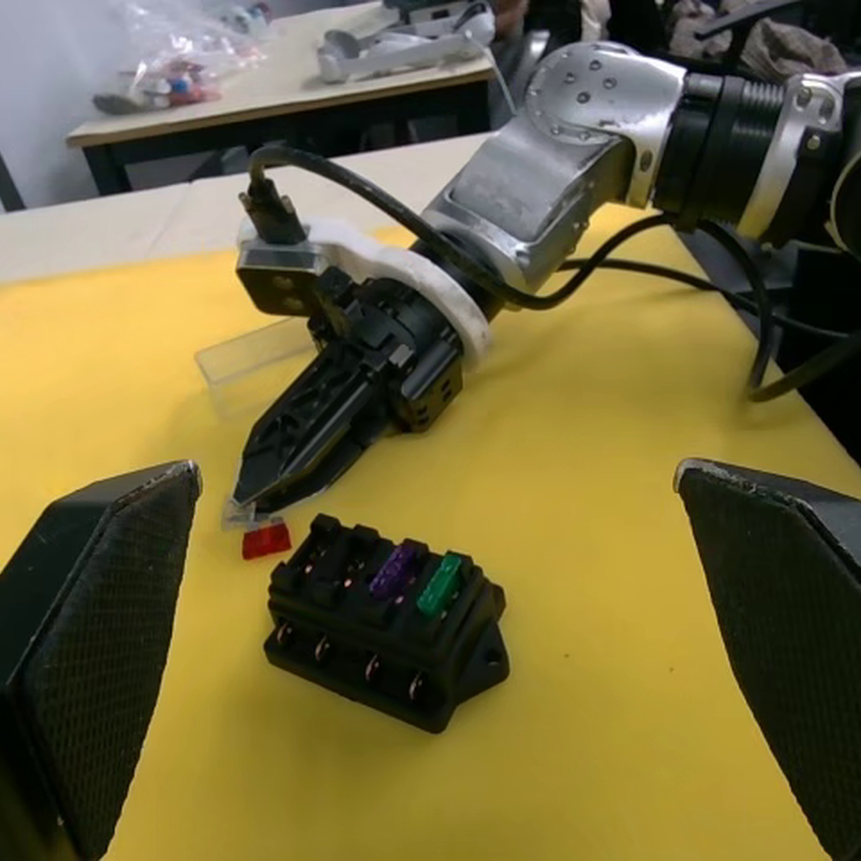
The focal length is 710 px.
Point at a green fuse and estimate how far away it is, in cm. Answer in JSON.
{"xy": [442, 585], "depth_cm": 19.6}
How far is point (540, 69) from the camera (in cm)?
29.5
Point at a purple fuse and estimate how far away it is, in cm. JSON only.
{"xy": [391, 573], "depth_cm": 20.6}
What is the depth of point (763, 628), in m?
0.081
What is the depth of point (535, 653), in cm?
21.5
